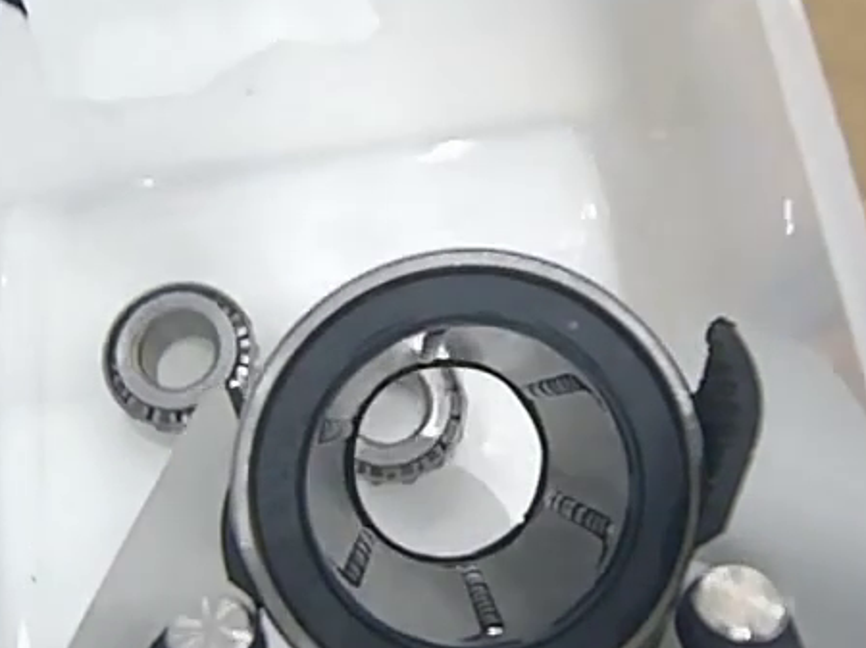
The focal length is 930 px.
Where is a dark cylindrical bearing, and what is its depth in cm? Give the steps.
Position in the image: (178, 339)
Edges: (107, 385), (249, 321)
Apparent size = √((249 − 107)² + (385 − 321)²) = 156 px
Physical size ≈ 3.8 cm
Distance = focal length × physical size ÷ apparent size = 930 × 3.8 ÷ 156 = 22.7 cm
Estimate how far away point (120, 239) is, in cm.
25.3
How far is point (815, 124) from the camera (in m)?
0.16
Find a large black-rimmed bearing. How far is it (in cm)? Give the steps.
Position in the image: (510, 627)
Edges: (235, 454), (696, 519)
Apparent size = √((696 − 235)² + (519 − 454)²) = 466 px
Physical size ≈ 5.1 cm
Distance = focal length × physical size ÷ apparent size = 930 × 5.1 ÷ 466 = 10.2 cm
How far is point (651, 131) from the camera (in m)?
0.22
